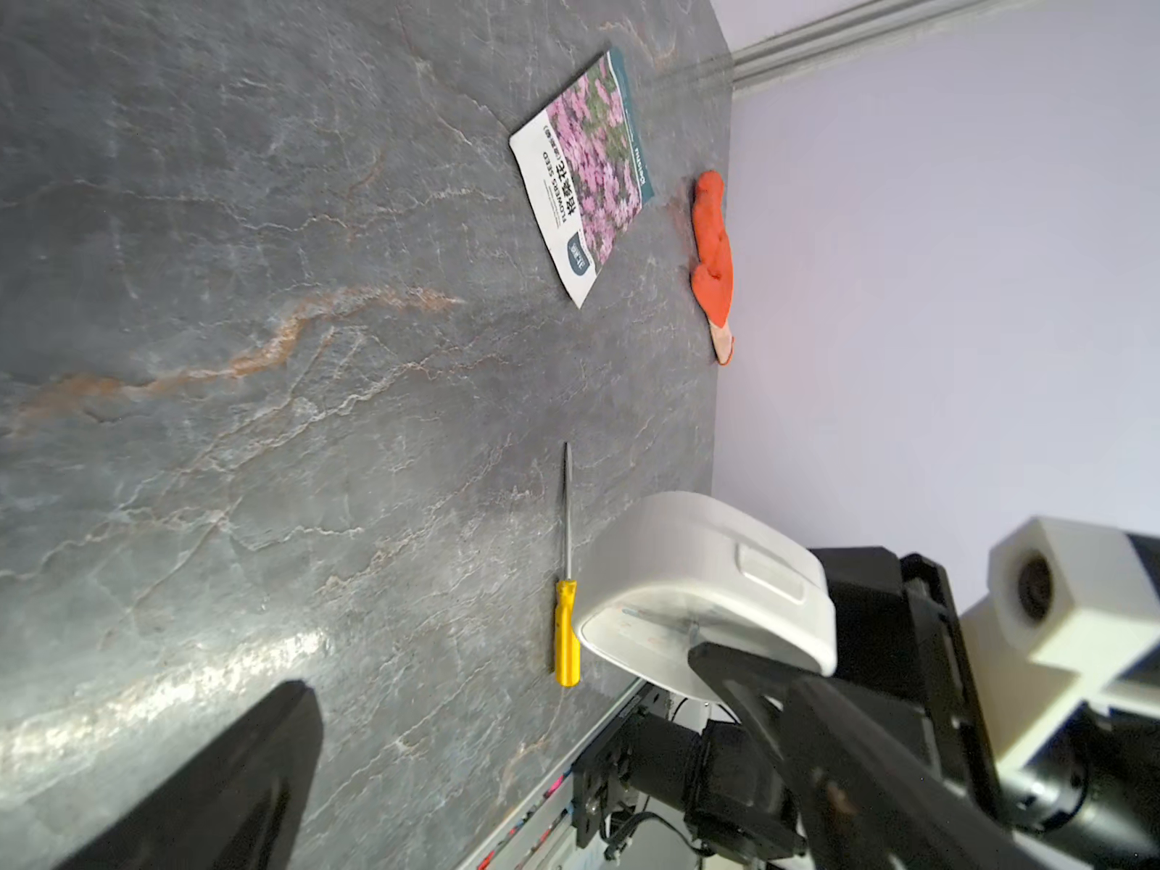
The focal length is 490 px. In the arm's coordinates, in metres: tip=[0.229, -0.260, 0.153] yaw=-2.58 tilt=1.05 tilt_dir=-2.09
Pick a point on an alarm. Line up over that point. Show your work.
Alarm: pixel (692, 573)
Spot straight below the gripper: (214, 574)
Offset right in the picture ≈ 0.068 m
Offset up in the picture ≈ 0.007 m
Picture right, in the arm's axes = (cos(yaw), sin(yaw)) = (cos(-2.58), sin(-2.58)) = (-0.846, -0.533)
Picture up, in the arm's axes = (-sin(yaw), cos(yaw)) = (0.533, -0.846)
Move = offset right × picture right + offset up × picture up = 0.068 × (-0.846, -0.533) + 0.007 × (0.533, -0.846) = (-0.054, -0.042) m
Goal = tip + move = (0.229, -0.260) + (-0.054, -0.042) = (0.175, -0.302) m
Distance to move = √((-0.054)² + (-0.042)²) = 0.068 m
Lined up before moving (within 0.02 m)? 0.068 ≥ 0.02, so no
